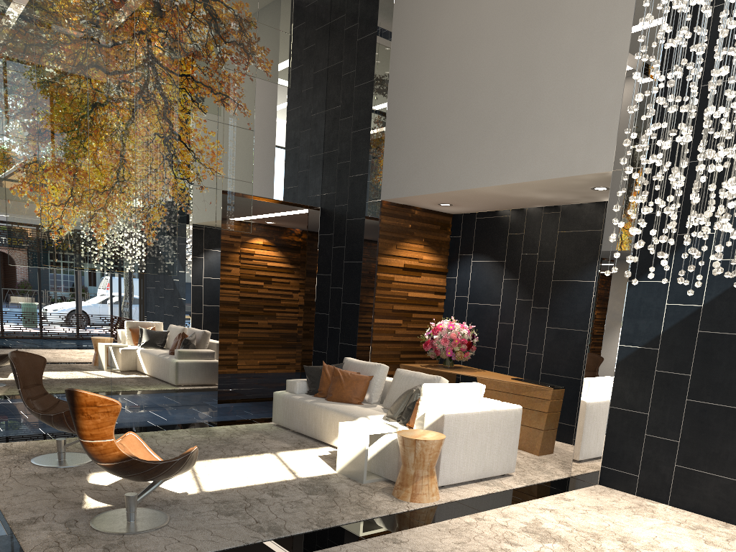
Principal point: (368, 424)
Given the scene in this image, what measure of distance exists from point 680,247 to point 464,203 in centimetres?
327

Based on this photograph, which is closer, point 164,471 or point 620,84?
point 164,471

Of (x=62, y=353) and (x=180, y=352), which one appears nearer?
(x=62, y=353)

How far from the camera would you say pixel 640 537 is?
4436mm

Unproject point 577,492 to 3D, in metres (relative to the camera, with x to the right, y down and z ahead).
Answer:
(1.84, 0.60, 5.45)

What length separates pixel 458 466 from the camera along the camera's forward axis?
17.5 feet

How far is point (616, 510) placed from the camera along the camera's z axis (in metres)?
5.03

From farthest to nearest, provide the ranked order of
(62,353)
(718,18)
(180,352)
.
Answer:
(180,352)
(62,353)
(718,18)

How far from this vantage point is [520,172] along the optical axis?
20.4 feet

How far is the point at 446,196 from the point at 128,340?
4224 millimetres

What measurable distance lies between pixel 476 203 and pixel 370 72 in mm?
2191

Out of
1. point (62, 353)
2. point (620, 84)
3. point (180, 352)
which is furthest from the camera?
point (180, 352)

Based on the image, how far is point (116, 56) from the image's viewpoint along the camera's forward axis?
6.12 meters

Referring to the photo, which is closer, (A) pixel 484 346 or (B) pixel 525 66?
(B) pixel 525 66

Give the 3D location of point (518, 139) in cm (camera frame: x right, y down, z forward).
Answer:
(151, -286, 620)

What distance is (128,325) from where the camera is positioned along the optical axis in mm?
7581

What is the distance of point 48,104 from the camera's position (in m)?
5.84

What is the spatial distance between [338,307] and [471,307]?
187cm

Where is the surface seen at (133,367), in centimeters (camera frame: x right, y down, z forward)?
(-292, -71, 772)

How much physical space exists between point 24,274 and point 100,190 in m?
1.39

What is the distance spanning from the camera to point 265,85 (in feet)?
26.4

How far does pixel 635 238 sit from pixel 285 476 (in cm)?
364

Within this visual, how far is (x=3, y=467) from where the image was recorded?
5.03 metres
